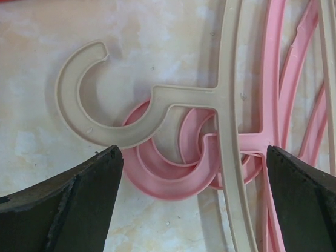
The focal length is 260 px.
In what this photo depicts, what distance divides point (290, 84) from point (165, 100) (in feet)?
0.396

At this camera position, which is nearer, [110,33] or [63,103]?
[63,103]

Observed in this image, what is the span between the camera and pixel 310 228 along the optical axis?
91mm

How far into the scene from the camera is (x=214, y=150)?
20.3cm

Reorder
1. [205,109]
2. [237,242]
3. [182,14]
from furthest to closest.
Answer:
[182,14] > [205,109] > [237,242]

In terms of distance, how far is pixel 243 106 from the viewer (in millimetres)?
227

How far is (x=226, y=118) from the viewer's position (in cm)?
20.2

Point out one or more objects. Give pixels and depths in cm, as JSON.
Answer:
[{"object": "pink hooks", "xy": [172, 182], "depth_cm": 19.6}, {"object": "beige hook", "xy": [78, 103], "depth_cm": 19.3}]

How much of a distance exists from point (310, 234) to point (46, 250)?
3.41 inches

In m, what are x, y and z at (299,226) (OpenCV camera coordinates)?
(0.053, 0.041, 0.101)

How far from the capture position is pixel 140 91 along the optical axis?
0.212 m

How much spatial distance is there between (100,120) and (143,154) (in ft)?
0.138

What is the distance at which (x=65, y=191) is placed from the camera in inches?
3.45

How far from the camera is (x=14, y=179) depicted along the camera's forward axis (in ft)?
0.626

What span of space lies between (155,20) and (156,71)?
4.4 cm

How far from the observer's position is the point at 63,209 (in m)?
0.085

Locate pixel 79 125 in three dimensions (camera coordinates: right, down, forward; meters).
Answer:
(-0.063, 0.000, 0.195)

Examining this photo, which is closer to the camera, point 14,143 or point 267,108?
point 14,143
